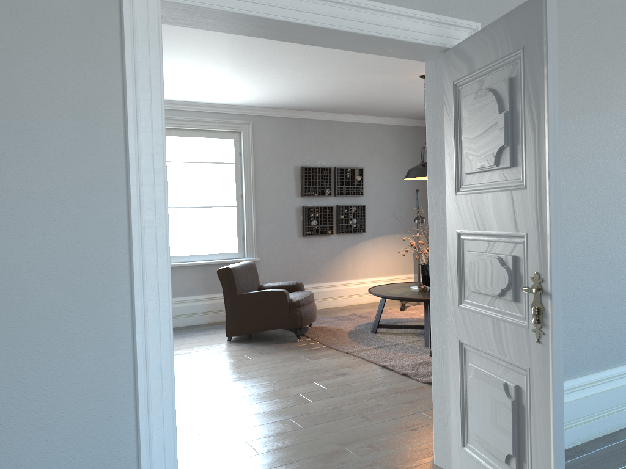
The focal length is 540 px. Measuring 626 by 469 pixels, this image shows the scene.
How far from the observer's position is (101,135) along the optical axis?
1.81 metres

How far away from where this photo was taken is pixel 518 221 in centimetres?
207

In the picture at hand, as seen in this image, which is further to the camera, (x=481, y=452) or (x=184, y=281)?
(x=184, y=281)

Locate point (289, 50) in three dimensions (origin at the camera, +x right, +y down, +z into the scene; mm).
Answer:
(-203, -1560, 4677)

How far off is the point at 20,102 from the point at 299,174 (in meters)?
5.81

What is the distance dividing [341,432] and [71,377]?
75.1 inches

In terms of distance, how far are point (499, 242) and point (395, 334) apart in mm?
3700

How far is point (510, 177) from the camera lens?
2.13 meters

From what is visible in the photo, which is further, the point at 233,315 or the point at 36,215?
the point at 233,315

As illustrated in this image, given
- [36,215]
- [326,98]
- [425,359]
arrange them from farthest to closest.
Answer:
[326,98]
[425,359]
[36,215]

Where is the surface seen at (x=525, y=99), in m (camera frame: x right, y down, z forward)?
(0.79, -0.49, 2.01)

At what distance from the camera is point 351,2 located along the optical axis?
224cm

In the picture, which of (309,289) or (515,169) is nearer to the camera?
(515,169)

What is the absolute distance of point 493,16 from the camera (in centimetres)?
269

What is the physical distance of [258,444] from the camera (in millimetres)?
3114

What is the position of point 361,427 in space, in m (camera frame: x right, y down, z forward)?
(0.30, 1.20, 3.32)

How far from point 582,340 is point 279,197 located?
479 centimetres

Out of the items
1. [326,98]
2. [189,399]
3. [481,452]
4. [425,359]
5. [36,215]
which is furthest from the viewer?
[326,98]

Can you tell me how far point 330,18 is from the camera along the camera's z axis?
7.26ft

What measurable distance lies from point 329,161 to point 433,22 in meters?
5.21

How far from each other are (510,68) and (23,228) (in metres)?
1.83

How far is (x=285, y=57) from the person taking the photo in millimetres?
4870

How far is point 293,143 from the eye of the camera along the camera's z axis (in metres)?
7.39
